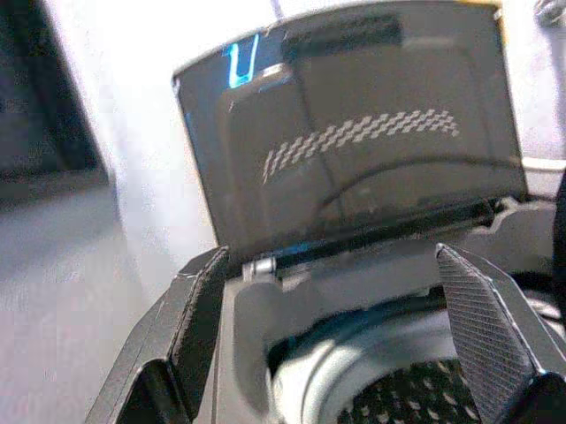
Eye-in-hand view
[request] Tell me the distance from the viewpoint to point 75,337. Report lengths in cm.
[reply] I'd estimate 49.3 centimeters.
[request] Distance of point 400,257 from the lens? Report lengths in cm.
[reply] It's roughly 45.0 centimeters from the lens.
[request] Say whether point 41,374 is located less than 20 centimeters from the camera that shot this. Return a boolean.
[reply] false
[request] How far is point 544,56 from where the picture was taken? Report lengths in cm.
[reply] Roughly 73.4 centimeters.
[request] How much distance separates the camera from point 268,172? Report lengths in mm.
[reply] The camera is 456 millimeters from point 268,172.
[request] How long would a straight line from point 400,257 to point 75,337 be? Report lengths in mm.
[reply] ~447 millimeters
